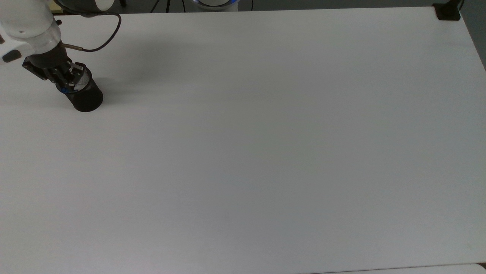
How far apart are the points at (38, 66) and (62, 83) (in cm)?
12.9
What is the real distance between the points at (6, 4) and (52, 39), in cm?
11.1
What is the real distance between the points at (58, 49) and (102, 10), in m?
0.145
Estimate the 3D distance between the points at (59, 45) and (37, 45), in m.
0.062
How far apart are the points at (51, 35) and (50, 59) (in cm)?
6.2
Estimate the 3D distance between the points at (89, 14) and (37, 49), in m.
0.127
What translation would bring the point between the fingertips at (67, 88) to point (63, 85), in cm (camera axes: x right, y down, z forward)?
-0.7, -0.8, -0.5
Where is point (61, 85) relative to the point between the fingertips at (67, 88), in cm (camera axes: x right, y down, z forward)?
-0.7, -0.5, -1.3
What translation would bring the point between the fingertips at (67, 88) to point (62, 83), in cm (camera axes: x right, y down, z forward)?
-0.6, -1.0, -1.2
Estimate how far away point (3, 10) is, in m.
0.548
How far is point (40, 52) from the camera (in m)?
0.648
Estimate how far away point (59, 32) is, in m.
0.665
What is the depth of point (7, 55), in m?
0.618
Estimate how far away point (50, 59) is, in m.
0.684
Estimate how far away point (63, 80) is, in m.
0.780
